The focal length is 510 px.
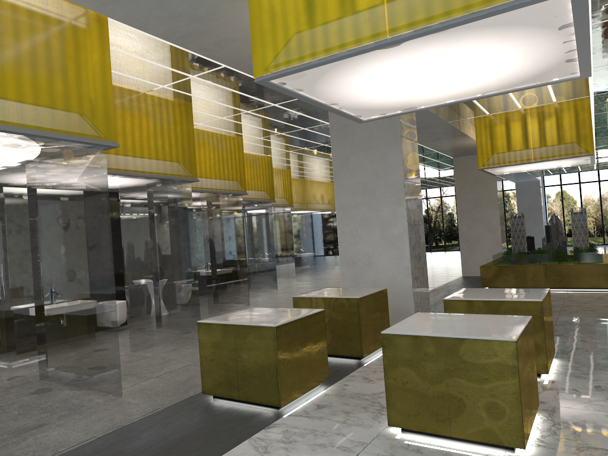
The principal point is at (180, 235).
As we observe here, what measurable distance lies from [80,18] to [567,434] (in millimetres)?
7988

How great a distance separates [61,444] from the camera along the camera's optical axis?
6022 millimetres

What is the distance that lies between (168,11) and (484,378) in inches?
223

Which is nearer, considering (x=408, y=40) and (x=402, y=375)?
(x=408, y=40)

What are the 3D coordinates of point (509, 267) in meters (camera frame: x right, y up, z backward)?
(11.00, -1.06, -16.99)

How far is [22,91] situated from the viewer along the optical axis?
6.64 m

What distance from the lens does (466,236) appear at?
22.7 metres

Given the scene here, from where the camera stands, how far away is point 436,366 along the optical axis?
5340mm

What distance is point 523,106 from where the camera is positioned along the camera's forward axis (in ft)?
52.4

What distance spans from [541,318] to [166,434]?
555cm

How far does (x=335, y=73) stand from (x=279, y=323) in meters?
3.19

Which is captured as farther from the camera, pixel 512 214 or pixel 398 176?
pixel 512 214

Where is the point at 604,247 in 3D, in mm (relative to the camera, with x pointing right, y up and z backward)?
(31025, -849, -37147)

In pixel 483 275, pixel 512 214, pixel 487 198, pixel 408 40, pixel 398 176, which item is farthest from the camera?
pixel 487 198

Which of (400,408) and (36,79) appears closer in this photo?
(400,408)

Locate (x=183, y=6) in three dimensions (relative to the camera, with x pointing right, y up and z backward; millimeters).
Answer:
(48, 2976, -6572)

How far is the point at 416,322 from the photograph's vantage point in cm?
611

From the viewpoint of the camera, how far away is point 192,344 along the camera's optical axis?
11.4 metres

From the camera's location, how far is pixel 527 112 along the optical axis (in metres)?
16.3

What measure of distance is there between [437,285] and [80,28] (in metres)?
17.5

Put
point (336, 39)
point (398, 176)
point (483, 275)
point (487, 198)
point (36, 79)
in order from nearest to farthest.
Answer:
point (336, 39) < point (36, 79) < point (398, 176) < point (483, 275) < point (487, 198)

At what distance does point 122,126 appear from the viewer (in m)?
11.1

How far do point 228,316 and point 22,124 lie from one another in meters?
3.98
